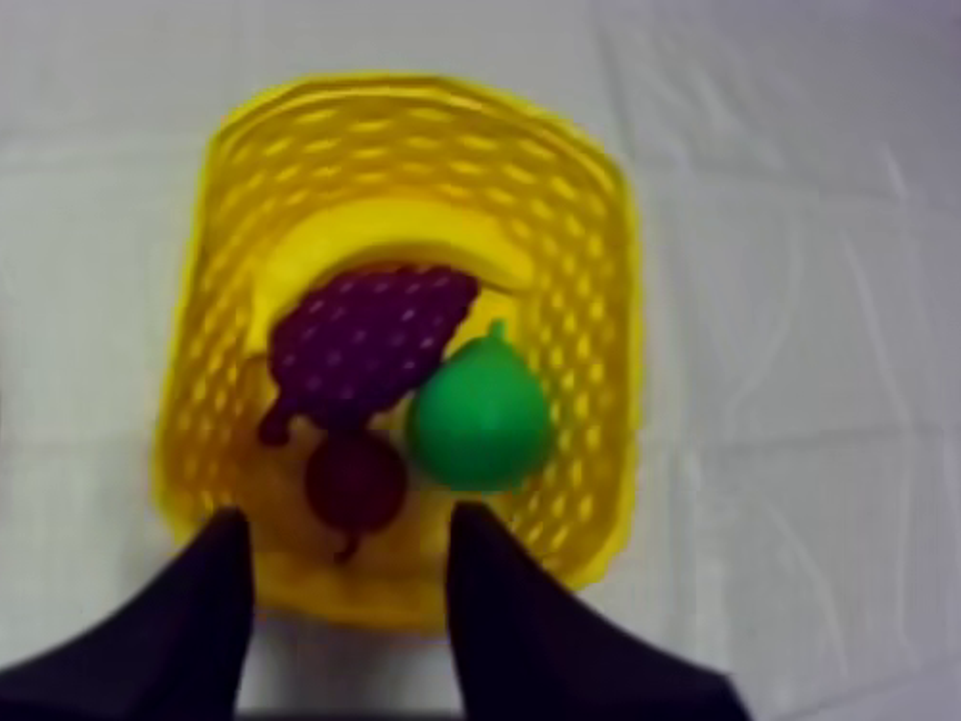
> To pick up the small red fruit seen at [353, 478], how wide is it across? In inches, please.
1.9 in
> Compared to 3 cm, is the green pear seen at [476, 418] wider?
Yep
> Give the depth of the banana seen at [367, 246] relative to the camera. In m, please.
0.353 m
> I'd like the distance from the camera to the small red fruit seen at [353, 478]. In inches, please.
13.3 in
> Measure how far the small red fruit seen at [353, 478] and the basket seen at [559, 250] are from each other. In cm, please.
14.7 cm
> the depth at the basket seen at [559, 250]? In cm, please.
35.4 cm
